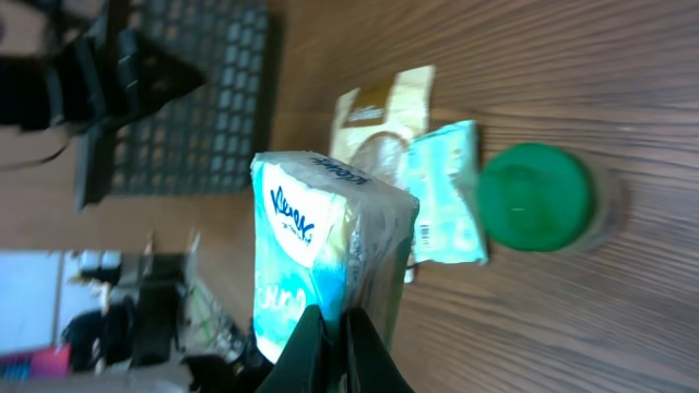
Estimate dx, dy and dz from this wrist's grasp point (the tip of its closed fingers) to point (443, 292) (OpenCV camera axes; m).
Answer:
(0.095, 0.060, 0.248)

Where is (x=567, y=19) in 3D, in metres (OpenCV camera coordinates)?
(0.173, -0.138, 0.275)

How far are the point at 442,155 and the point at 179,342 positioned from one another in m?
4.227

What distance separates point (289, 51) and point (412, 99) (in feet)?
1.113

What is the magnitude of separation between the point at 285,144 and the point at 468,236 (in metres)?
0.388

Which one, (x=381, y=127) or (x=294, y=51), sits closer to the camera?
(x=381, y=127)

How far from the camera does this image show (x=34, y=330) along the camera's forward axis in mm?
3533

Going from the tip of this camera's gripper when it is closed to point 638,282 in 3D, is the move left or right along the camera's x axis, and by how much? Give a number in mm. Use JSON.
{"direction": "right", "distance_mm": 191}

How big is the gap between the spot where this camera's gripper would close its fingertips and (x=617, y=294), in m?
0.235

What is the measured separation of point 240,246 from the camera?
2.387 feet

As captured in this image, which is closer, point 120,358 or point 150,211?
point 150,211

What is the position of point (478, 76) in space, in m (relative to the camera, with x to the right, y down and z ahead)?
(0.124, -0.111, 0.331)

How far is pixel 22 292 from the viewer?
11.277ft

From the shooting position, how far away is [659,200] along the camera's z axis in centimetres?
22.4

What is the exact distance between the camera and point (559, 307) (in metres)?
0.264

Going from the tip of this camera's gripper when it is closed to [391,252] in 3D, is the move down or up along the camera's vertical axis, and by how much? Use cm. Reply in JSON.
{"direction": "up", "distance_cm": 1.9}

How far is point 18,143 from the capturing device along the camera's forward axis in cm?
67.9

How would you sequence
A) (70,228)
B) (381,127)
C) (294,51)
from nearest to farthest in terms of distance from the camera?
(381,127) → (294,51) → (70,228)

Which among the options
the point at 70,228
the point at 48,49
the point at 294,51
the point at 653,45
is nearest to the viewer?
the point at 653,45

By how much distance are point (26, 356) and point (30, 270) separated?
1556mm

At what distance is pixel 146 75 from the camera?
0.299 meters

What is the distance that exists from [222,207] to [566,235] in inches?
29.59

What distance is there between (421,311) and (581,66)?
0.259 meters

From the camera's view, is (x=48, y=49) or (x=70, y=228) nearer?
(x=48, y=49)

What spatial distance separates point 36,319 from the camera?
3535mm

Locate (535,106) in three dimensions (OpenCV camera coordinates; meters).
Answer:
(0.155, -0.072, 0.289)

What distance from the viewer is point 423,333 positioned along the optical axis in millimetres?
359
